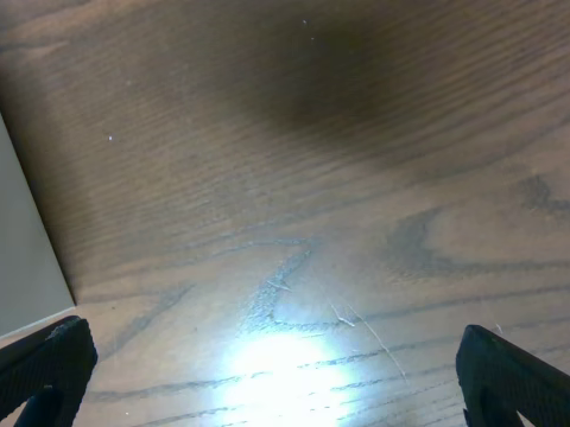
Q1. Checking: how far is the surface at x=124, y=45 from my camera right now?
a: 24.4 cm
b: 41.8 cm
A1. a: 24.4 cm

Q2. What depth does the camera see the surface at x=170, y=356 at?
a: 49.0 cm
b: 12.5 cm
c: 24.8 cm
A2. c: 24.8 cm

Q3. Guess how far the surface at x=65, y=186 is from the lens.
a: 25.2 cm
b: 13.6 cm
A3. a: 25.2 cm

